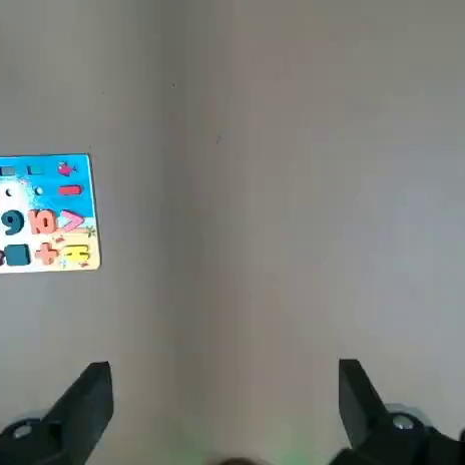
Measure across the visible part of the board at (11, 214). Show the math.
Actual span ≈ 18.0 cm
Edges: (9, 157), (14, 272)
Apparent span = √((14 - 9)² + (272 - 157)²) = 115 px
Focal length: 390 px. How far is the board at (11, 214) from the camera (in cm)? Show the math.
Distance from the camera = focal length × actual span / apparent span = 390 × 18.0 / 115 = 61.0 cm
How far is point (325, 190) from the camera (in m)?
0.595
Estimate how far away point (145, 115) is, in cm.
57.4
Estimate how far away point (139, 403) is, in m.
0.656
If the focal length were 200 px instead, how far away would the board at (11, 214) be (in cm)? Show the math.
Distance from the camera = focal length × actual span / apparent span = 200 × 18.0 / 115 = 31.3 cm
